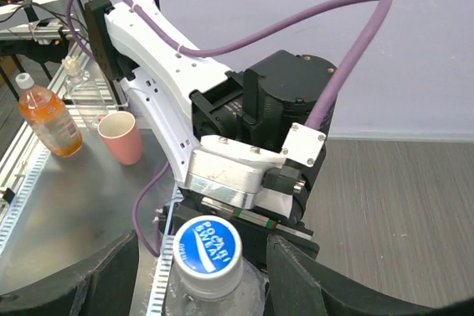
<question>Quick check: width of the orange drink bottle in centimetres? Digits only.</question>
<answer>8.9</answer>
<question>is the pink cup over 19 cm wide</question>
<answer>no</answer>
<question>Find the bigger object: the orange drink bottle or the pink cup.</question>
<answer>orange drink bottle</answer>
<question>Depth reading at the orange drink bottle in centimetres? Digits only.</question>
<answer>70.7</answer>
